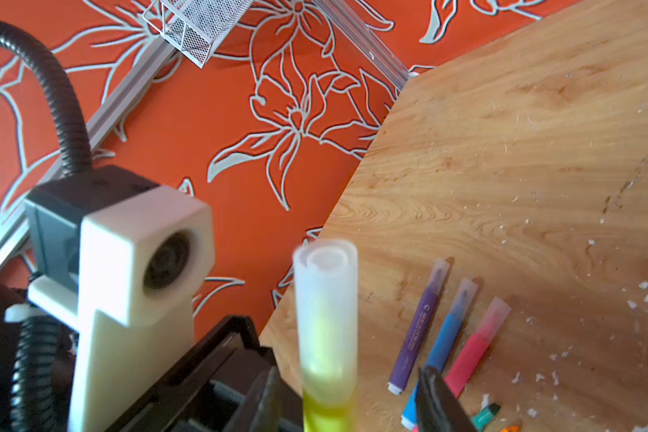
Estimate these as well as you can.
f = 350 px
If the image were rotated 90 degrees clockwise, would the blue pen at <447, 337> be below or above the translucent pen cap at <334, 290>?
below
When shrinking the frame from the left edge only, which survives the crop longest, the translucent pen cap at <334, 290> or the green pen at <485, 416>?
the green pen
If the image were displayed upside down on a monitor, which of the green pen at <485, 416> or the purple pen at <429, 301> would a viewer see further down the screen?
the purple pen
In the camera view, is neither 'the gripper is left of the blue pen at <447, 337>' nor 'the blue pen at <447, 337> is right of the gripper' false?
yes
